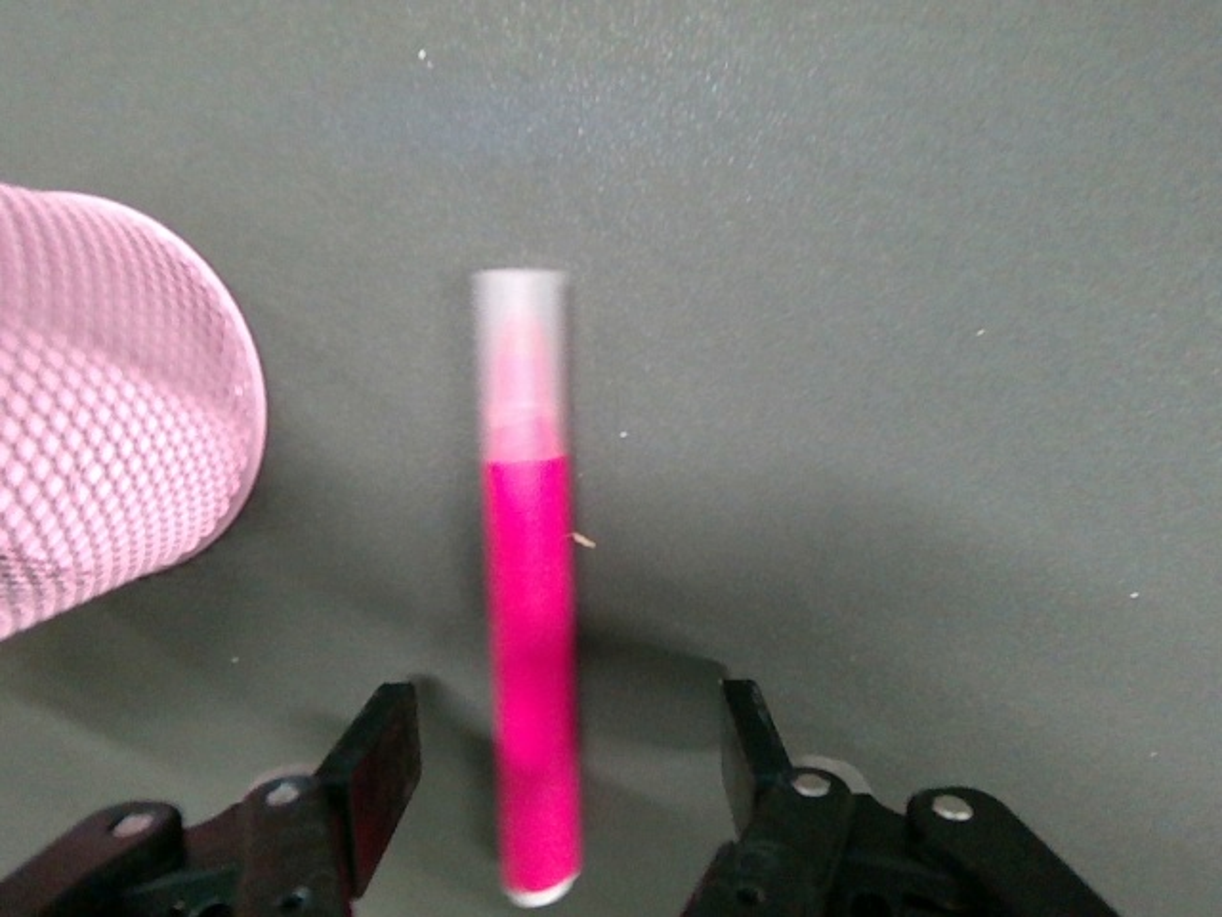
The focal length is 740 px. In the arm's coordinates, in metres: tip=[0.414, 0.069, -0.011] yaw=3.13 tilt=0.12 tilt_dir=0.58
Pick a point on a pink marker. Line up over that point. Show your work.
Pink marker: pixel (533, 631)
Where the gripper would land: (570, 746)
Offset right in the image ≈ -0.004 m
Offset up in the image ≈ 0.032 m
Image right, in the arm's axes = (cos(yaw), sin(yaw)) = (cos(3.13), sin(3.13)) = (-1.000, 0.012)
Image up, in the arm's axes = (-sin(yaw), cos(yaw)) = (-0.012, -1.000)
Move = offset right × image right + offset up × image up = -0.004 × (-1.000, 0.012) + 0.032 × (-0.012, -1.000) = (0.004, -0.032) m
New position = tip + move = (0.414, 0.069) + (0.004, -0.032) = (0.418, 0.037) m
Length of the move = √(0.004² + (-0.032)²) = 0.032 m
Lined up before the move (within 0.02 m)? 0.032 ≥ 0.02, so no
